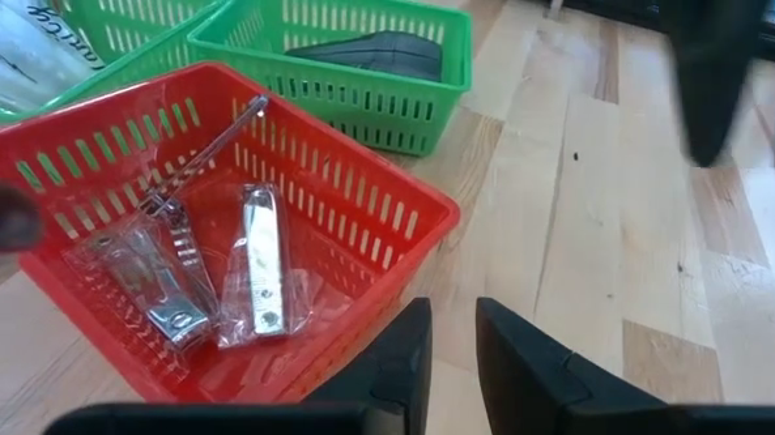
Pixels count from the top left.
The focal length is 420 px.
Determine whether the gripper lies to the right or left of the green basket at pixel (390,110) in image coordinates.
Right.
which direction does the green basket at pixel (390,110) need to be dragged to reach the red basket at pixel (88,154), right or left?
Left.
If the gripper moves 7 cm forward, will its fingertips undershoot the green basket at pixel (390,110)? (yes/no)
Yes.
